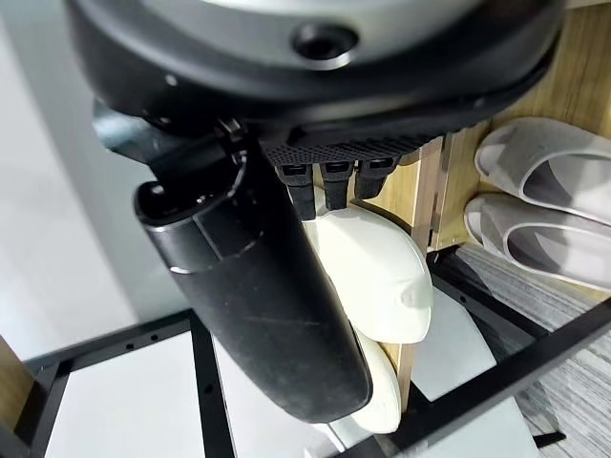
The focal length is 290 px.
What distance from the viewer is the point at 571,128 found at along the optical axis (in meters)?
0.340

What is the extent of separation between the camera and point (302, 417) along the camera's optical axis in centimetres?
7.9

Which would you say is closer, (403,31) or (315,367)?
(403,31)

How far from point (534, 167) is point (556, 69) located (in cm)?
12.4

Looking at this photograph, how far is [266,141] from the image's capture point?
0.062 metres

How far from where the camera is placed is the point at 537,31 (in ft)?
0.146

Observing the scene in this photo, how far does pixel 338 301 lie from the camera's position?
7.3 cm

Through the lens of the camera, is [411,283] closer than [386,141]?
No

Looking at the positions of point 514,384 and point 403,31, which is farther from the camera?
point 514,384

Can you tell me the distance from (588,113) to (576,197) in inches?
3.92

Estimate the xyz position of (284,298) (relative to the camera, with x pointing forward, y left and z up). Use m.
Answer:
(0.060, 0.004, -0.013)

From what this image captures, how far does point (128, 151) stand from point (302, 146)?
1.36 inches

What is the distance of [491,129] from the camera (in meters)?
0.462

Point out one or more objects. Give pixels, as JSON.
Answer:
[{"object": "cream slipper", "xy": [382, 277]}]

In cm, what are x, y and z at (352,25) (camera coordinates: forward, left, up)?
(4.1, -0.7, 3.0)

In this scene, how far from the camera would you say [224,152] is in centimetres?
5.3

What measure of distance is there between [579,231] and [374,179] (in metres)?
0.384

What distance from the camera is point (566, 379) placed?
0.622 metres
